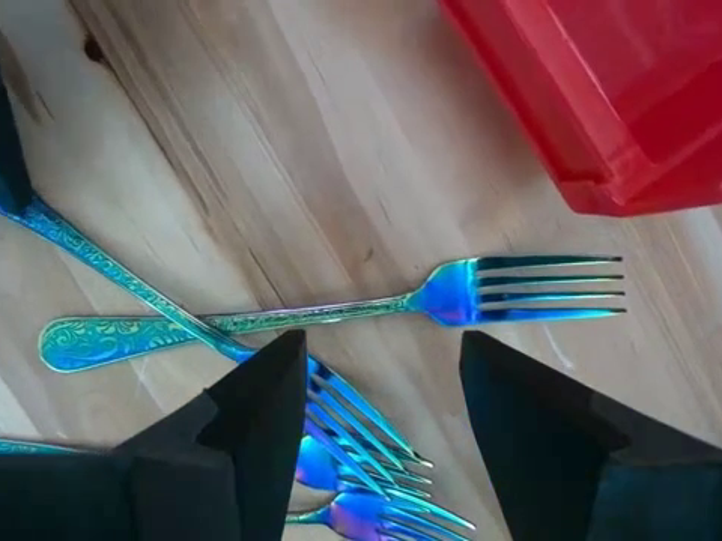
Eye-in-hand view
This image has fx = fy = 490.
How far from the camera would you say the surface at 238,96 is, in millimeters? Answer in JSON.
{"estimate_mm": 170}
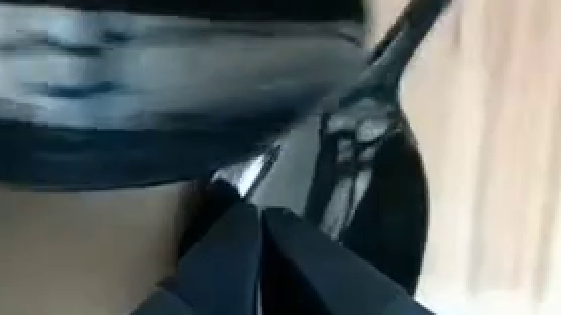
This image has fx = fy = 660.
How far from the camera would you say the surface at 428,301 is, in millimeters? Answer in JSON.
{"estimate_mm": 167}
